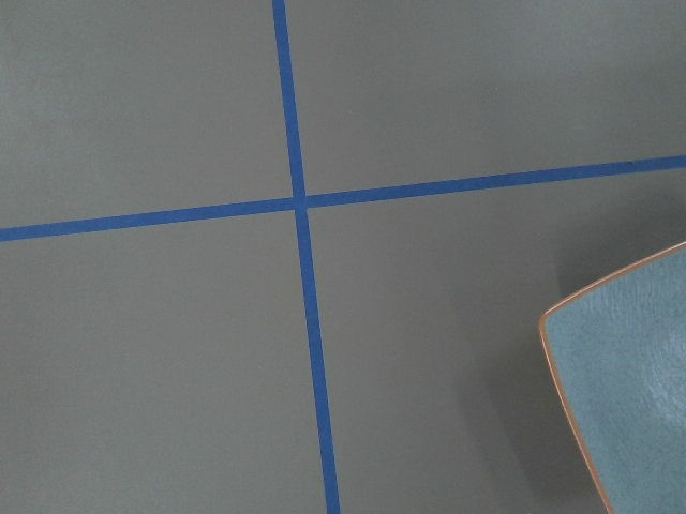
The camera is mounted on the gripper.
i need the depth for the surface at 477,247
Round it.
Answer: approximately 39 centimeters
how far between the surface at 516,39 and the surface at 681,111
Round it.
Answer: approximately 15 centimeters
What distance separates the surface at 235,472 from the camera? Round it.
Answer: approximately 38 centimeters
